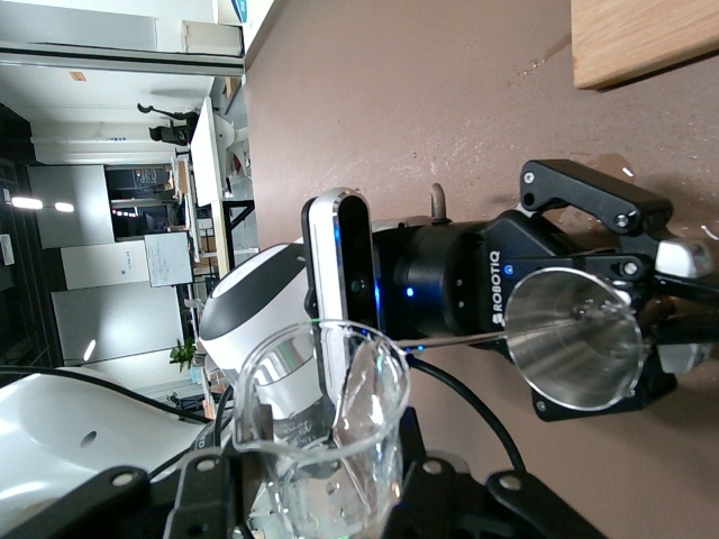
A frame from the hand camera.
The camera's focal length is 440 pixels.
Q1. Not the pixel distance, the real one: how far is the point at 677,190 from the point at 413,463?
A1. 20.0 centimetres.

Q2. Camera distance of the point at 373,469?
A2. 13.1 centimetres.

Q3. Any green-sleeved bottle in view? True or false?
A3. False.

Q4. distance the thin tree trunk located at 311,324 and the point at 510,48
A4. Not in the image.

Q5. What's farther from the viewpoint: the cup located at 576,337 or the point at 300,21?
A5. The point at 300,21.

